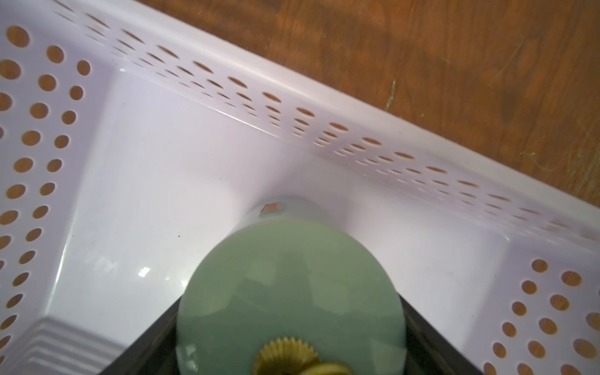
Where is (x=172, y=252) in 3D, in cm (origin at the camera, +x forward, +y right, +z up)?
(15.4, -8.6, -4.7)

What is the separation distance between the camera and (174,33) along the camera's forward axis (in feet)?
0.240

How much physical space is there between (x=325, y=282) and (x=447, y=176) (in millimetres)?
69

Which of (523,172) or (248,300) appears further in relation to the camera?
(523,172)

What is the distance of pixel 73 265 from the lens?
0.155 m

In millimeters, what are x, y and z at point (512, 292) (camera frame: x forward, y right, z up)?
(145, 154, -70)

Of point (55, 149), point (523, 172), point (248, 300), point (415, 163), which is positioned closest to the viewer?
point (248, 300)

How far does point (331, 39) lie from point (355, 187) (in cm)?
9.7

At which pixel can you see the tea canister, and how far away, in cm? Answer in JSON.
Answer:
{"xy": [289, 292], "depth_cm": 6.4}

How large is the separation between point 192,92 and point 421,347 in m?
0.167

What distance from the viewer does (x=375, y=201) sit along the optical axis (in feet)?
0.496

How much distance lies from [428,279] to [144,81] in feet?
0.794

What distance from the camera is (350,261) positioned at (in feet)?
0.222

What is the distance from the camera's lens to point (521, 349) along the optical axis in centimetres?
13.2

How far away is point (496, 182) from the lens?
77 millimetres

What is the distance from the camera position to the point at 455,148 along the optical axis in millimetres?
76

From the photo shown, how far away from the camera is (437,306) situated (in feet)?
0.520
